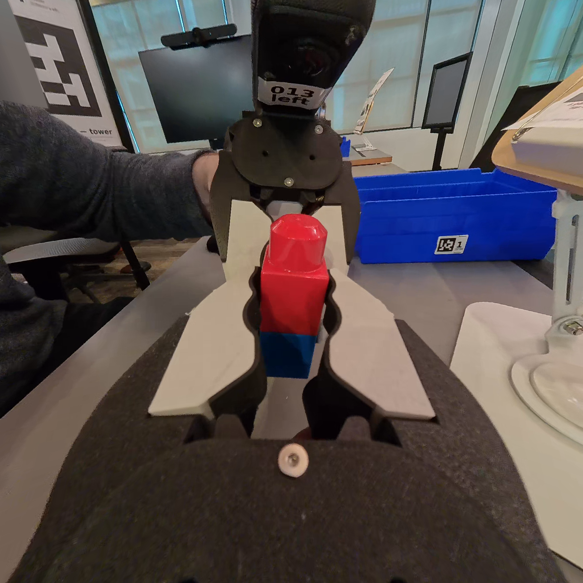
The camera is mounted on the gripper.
(1) How far is the spot at pixel column 188, row 333 from me, looking through this camera (centimetres)? Roughly is fine. Don't use digits.
Solution: Eight centimetres
(2) Along the viewing direction, how far away is the spot at pixel column 199, row 403 (centimetres)? Roughly is fine. Don't use digits.
Solution: Six centimetres
(3) Is the spot at pixel column 180, row 71 further back in the scene than the spot at pixel column 403, row 381? Reply YES or NO.
Solution: YES
(4) Tell me how far into the scene the spot at pixel column 138, row 304 sits, measured from the camera. I need it in centimetres. Roughly is fine. Don't use digits.
Solution: Thirty-six centimetres
